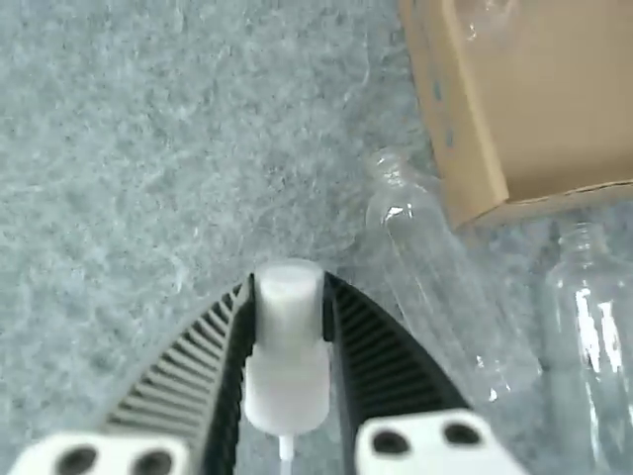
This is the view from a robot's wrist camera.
Operator: If I'm looking through this camera, how far away is the cardboard box at (534,118)? Measure in cm.
Robot: About 23.6 cm
Operator: The wider bottle at (593,335) is how far from the camera? Measure in cm.
Robot: About 20.6 cm
Operator: Could you work out the distance between the wider bottle at (593,335) and the cardboard box at (534,118)? Measure in cm.
Robot: About 11.3 cm
Operator: Please tell me the depth of point (138,73) as seen from the camera. Measure in cm.
Robot: About 24.9 cm
Operator: Has point (441,132) got more than 40 cm of space between it and the camera?
Robot: No
Operator: From where the camera sits, does point (85,235) lie nearer than point (385,390)?
Robot: No
